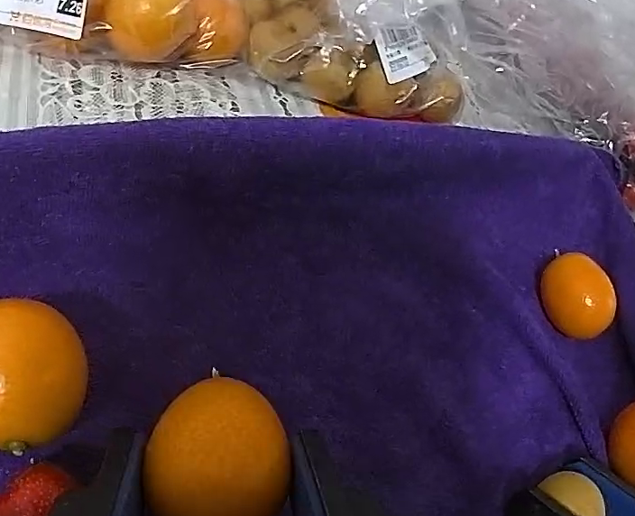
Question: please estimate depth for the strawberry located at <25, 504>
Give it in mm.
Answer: The depth is 92 millimetres.

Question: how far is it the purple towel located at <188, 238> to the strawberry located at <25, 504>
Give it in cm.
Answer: About 9.1 centimetres.

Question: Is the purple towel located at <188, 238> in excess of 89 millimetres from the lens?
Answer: yep

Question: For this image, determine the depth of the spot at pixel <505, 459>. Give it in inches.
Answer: The camera is 6.9 inches from the spot at pixel <505, 459>.

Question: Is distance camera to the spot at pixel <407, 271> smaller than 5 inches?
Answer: nope

